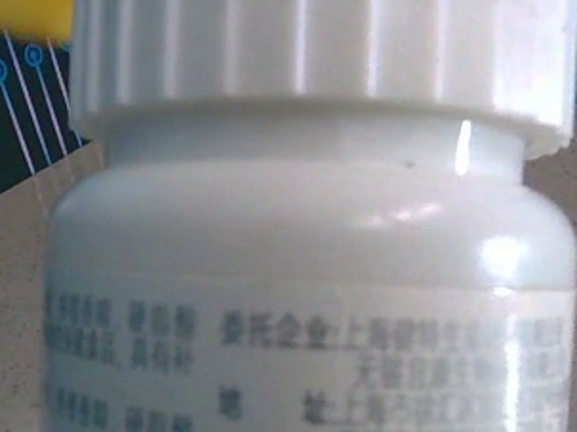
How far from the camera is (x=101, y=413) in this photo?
0.159ft

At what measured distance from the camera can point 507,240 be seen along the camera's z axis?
0.051 metres

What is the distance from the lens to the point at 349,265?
0.046m

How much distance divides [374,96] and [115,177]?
0.76 inches

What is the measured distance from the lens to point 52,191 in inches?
22.26

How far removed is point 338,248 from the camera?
0.150 ft

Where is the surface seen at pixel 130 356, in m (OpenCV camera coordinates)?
(-0.010, 0.009, 0.047)

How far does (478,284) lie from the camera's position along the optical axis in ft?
0.160

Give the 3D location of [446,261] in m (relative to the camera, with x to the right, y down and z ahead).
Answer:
(0.010, 0.003, 0.048)

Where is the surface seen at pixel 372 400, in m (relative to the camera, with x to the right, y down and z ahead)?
(0.005, 0.012, 0.045)

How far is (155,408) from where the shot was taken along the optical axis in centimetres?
4.6

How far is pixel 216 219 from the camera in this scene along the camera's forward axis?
4.6 cm

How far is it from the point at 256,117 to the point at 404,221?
1.2cm

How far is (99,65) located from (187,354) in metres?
0.023

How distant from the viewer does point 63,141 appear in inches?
24.53
